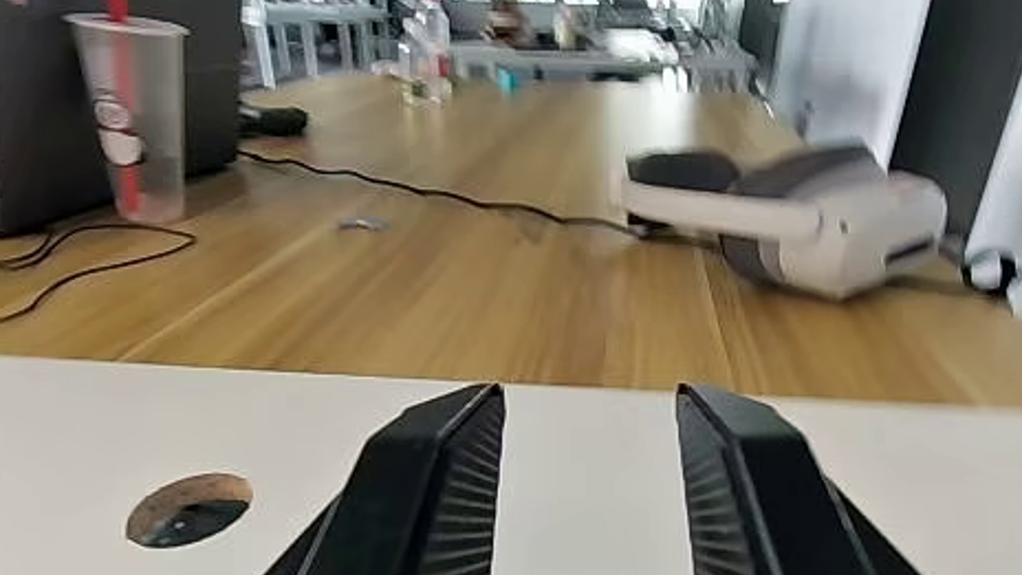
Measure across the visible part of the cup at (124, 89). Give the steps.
Actual span ~ 17.1 cm
Opposite edges: (123, 214), (125, 20)
Span in pixels = sqrt((125 - 123)**2 + (214 - 20)**2) = 194 px
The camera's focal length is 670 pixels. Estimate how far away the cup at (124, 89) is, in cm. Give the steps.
Distance from the camera = focal length * actual span / span in pixels = 670 * 17.1 / 194 = 59.1 cm
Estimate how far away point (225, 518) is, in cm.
30.1
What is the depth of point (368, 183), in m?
0.84
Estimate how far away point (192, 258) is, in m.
0.58
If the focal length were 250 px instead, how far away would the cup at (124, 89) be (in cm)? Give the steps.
Distance from the camera = focal length * actual span / span in pixels = 250 * 17.1 / 194 = 22.0 cm
